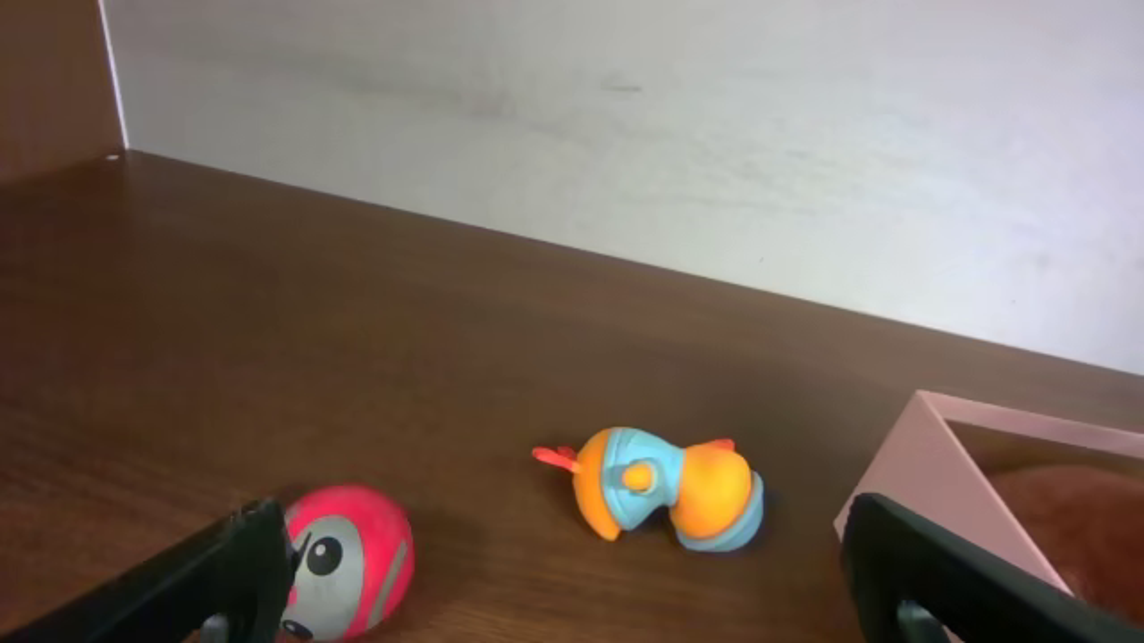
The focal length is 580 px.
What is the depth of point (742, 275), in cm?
61.6
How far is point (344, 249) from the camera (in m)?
0.532
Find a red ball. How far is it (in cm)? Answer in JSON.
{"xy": [347, 526], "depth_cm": 21.7}
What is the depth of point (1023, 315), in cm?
59.6
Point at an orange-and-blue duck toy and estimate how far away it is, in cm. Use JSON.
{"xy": [637, 474], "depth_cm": 28.2}
